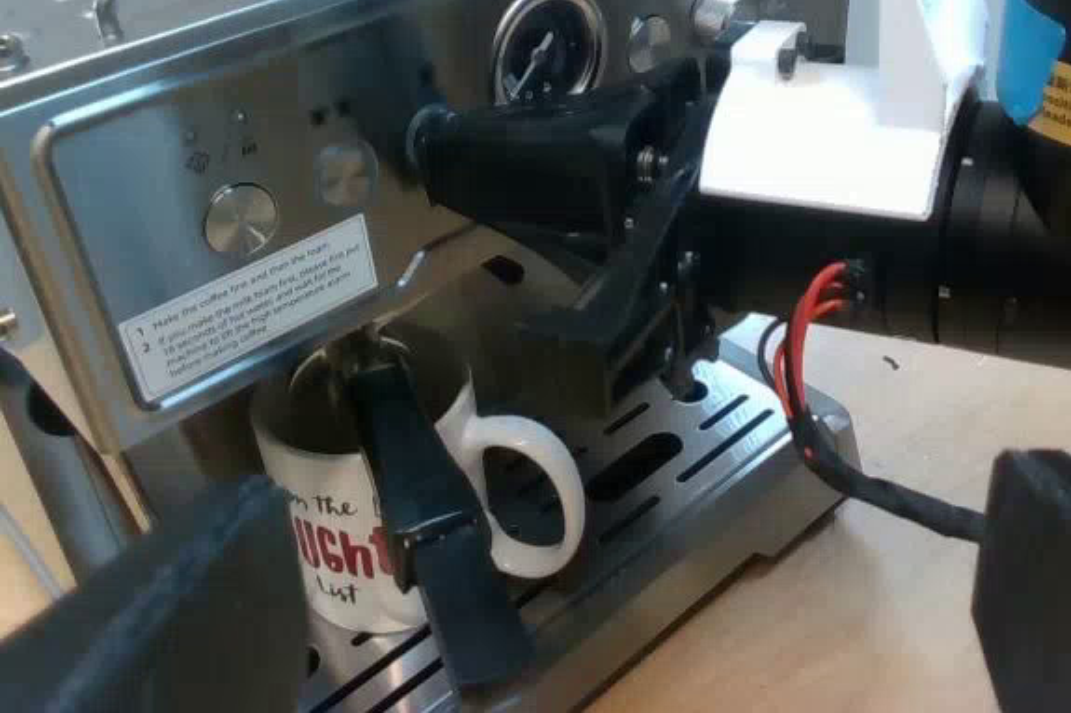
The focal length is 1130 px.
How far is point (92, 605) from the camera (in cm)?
8.7
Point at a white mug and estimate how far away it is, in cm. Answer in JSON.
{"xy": [304, 429], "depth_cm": 40.0}
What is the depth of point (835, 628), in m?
0.502
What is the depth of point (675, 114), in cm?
28.1
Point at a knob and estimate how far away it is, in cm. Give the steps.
Location: (243, 215)
Edges: (205, 219), (276, 219)
Apparent span = 276 - 205 = 71 px
Actual span: about 1.8 cm
Depth = focal length * actual span / apparent span = 1130 * 1.8 / 71 = 28.6 cm
